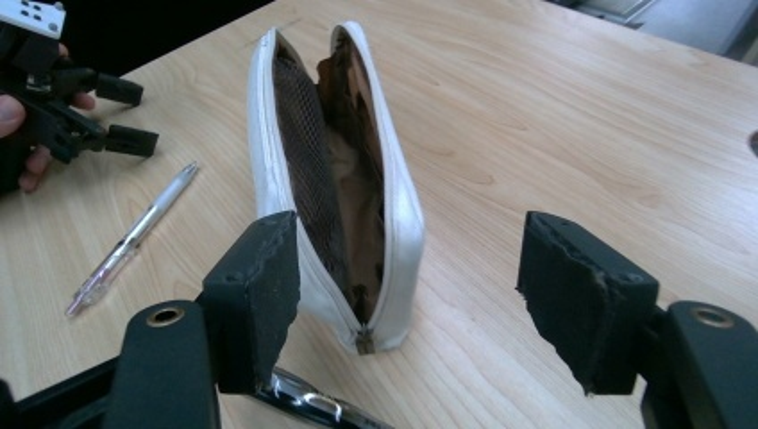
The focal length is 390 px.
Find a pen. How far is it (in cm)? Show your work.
Location: (93, 290)
Edge pixels: (71, 315), (197, 166)
Size in the image = sqrt((197 - 71)^2 + (315 - 166)^2) = 195 px
Actual size ≈ 14.3 cm
Depth = focal length * actual size / size in the image = 390 * 14.3 / 195 = 28.6 cm
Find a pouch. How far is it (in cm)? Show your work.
Location: (329, 170)
Edge pixels: (282, 35), (384, 349)
Size in the image = sqrt((384 - 282)^2 + (349 - 35)^2) = 330 px
Actual size ≈ 21.6 cm
Depth = focal length * actual size / size in the image = 390 * 21.6 / 330 = 25.5 cm
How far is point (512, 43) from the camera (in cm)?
39.4
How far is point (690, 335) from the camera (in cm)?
6.1
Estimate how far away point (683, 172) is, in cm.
27.5
